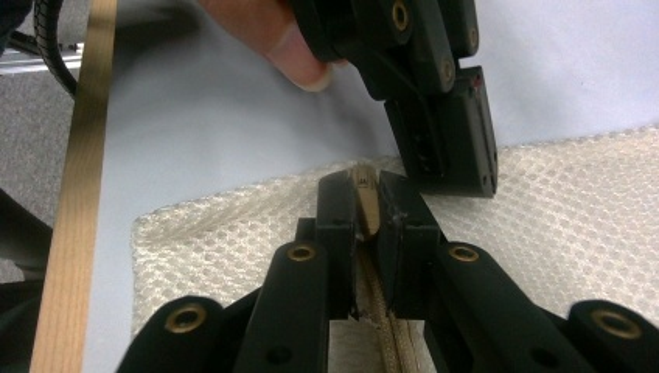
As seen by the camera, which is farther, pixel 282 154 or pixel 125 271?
pixel 282 154

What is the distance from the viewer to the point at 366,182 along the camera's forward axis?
103mm

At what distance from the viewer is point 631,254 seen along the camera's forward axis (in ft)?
0.370

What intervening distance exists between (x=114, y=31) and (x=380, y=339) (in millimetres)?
188

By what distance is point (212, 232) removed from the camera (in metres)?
0.114

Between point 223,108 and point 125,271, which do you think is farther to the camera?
point 223,108

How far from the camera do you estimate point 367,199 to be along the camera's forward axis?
0.099m

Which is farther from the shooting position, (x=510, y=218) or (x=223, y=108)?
(x=223, y=108)

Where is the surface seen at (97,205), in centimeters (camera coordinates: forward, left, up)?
(13.2, 9.1, -0.8)

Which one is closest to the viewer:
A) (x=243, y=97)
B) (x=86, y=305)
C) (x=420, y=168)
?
(x=420, y=168)

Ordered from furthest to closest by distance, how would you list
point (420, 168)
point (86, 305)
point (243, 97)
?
point (243, 97) > point (86, 305) > point (420, 168)

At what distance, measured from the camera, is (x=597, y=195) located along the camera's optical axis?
0.122 metres

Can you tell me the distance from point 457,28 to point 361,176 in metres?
0.050

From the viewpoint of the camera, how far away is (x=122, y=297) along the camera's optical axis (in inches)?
4.11

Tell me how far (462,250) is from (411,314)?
20mm

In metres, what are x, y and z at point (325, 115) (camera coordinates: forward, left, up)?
(0.138, 0.001, 0.029)

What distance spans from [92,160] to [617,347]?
0.566 feet

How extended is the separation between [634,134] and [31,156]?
1061 millimetres

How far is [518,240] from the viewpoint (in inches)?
4.53

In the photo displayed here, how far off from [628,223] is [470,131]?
77mm

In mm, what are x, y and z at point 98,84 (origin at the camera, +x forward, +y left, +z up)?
(158, 109, 48)

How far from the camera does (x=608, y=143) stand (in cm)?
13.2

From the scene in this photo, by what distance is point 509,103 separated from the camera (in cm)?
14.4
